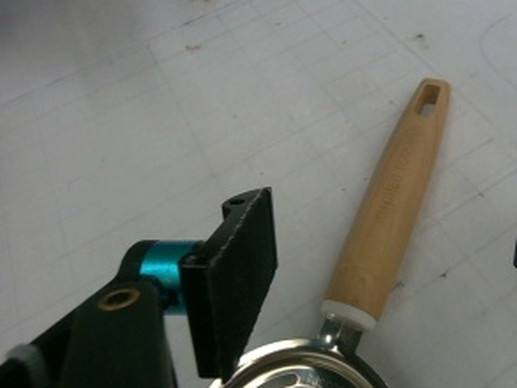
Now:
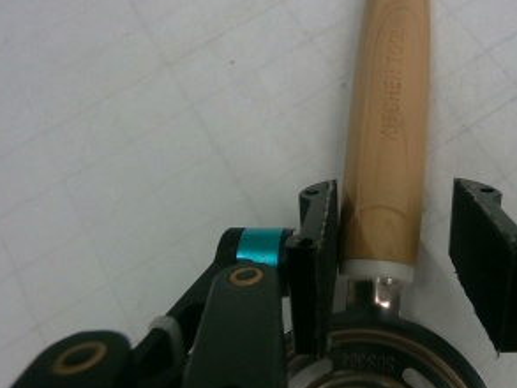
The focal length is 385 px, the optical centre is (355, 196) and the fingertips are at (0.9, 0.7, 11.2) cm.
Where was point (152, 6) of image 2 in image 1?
[207, 135]
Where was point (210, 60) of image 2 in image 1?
[245, 173]
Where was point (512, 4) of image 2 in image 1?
[470, 129]
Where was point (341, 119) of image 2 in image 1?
[340, 215]
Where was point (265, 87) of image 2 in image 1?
[284, 191]
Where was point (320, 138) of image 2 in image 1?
[324, 229]
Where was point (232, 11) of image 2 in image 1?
[263, 137]
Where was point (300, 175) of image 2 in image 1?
[308, 258]
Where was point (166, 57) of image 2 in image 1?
[214, 171]
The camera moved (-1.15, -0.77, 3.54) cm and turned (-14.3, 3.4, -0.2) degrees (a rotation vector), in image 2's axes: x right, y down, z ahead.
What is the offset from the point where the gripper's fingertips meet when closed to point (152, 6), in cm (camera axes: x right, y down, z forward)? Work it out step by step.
Match in image 1: (207, 135)
Lens distortion: small, but the point shifts too little to triangulate reliably
Depth by eye ≈ 14.2 cm
Right of the camera = (x - centre x) × depth / focal length = (152 - 355) × 14.2 / 385 = -7.5 cm
Down from the camera = (y - centre y) × depth / focal length = (6 - 196) × 14.2 / 385 = -7.0 cm
Offset = (right, down, depth) - fingertips = (-7.5, -7.0, 14.2) - (0.9, 0.7, 11.2) = (-8.4, -7.7, 3.0) cm
Between the fingers? no
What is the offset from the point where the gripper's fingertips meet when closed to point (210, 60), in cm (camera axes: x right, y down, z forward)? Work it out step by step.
Match in image 1: (245, 173)
Lens distortion: small
With the camera's turn undone = (245, 173) rotated by (14.3, -3.4, 0.2) degrees = (214, 71)
Shift in y = 71 - 60 = 11 px
Pixels from centre = 71 - 196 = -125 px
Depth = (focal length × move down - pixels from centre × move ahead) / shift = (385 × (-0.77) - (-125) × 3.54) / 11 = (-296.45 - (-442.5)) / 11 = 146.05 / 11 = 13.3 cm
Right of the camera = (x - centre x) × depth / focal length = (210 - 355) × 13.3 / 385 = -5.0 cm
Down from the camera = (y - centre y) × depth / focal length = (60 - 196) × 13.3 / 385 = -4.7 cm
Offset = (right, down, depth) - fingertips = (-5.0, -4.7, 13.3) - (0.9, 0.7, 11.2) = (-5.9, -5.4, 2.1) cm
Between the fingers? no
